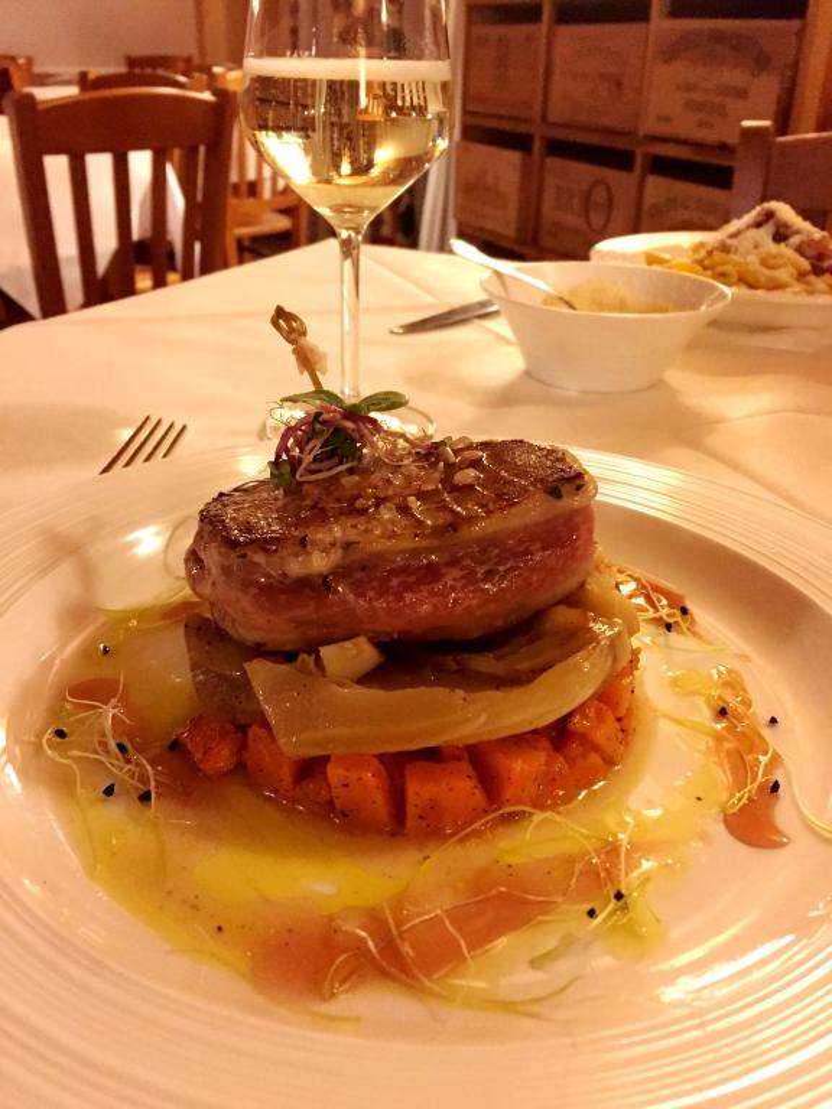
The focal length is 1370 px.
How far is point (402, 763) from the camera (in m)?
0.491
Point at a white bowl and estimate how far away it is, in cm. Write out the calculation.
Position in the image: (604, 331)
Opposite edges: (509, 325), (728, 302)
Size in the image = sqrt((728 - 509)**2 + (325 - 302)**2) = 220 px
Physical size ~ 11.3 cm
Distance = focal length * physical size / size in the image = 1370 * 11.3 / 220 = 70.4 cm
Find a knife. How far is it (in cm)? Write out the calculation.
Position in the image: (448, 318)
Opposite edges: (390, 331), (496, 305)
Size in the image = sqrt((496 - 390)**2 + (331 - 305)**2) = 109 px
Physical size ~ 6.6 cm
Distance = focal length * physical size / size in the image = 1370 * 6.6 / 109 = 83.0 cm
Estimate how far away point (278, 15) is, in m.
0.634
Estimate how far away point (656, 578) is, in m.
0.598
